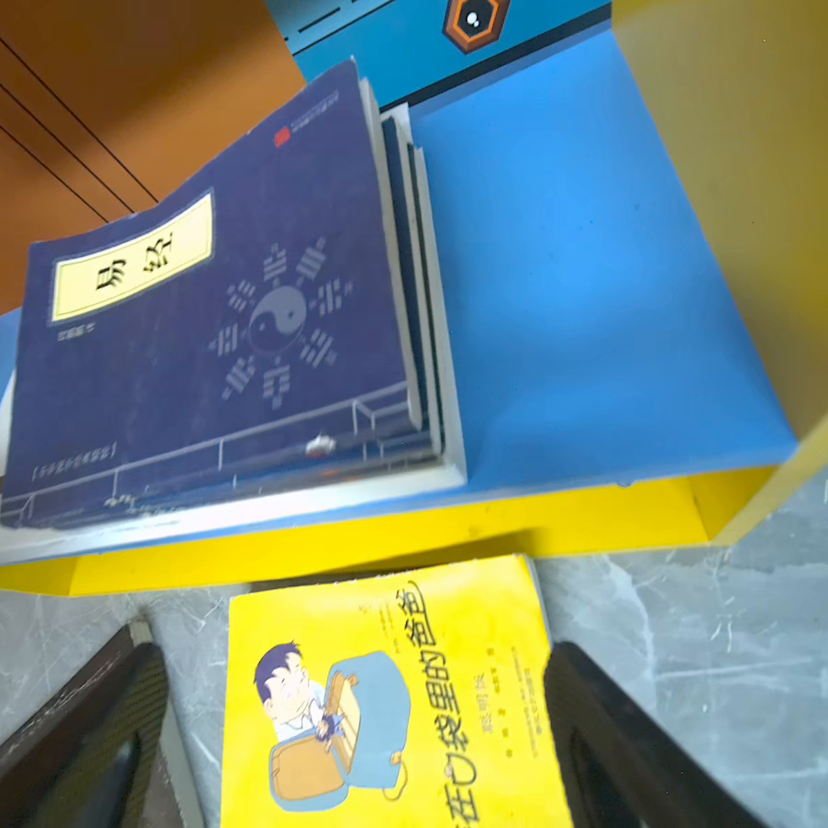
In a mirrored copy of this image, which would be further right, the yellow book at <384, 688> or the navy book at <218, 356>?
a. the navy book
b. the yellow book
a.
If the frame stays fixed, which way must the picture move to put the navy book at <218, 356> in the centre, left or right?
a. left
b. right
b.
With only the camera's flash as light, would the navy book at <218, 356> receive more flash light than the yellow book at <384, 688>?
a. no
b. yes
b.
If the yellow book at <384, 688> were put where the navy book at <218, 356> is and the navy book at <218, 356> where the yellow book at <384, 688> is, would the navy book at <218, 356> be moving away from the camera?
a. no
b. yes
b.
